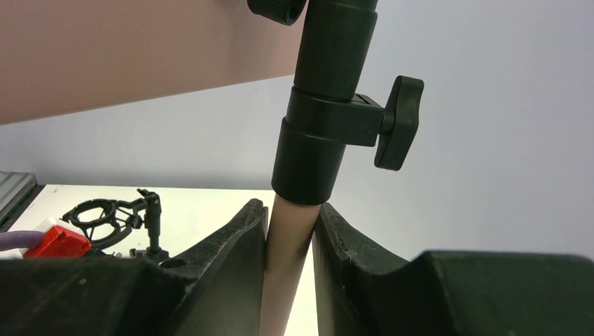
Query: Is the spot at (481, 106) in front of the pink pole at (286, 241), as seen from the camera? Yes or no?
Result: No.
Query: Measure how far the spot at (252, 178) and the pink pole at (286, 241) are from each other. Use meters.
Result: Roughly 0.828 meters.
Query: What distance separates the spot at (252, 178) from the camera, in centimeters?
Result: Roughly 93.4 centimeters.
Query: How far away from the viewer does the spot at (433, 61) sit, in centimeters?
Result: Roughly 60.5 centimeters.
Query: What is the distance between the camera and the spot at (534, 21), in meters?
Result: Roughly 0.577 meters.
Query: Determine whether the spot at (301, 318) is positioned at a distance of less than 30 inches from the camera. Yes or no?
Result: Yes.
